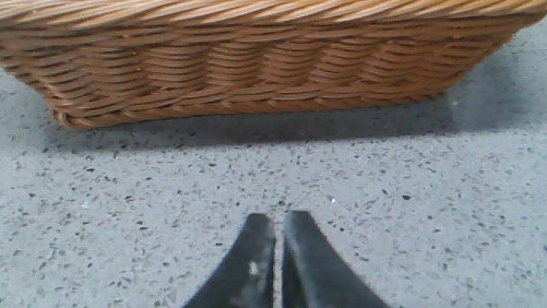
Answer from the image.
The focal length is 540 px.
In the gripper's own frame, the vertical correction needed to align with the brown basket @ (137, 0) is 4.8 centimetres up.
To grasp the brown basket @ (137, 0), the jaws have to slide left.
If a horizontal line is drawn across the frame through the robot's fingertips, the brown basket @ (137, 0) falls above it.
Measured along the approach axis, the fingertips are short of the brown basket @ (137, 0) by 7.6 centimetres.
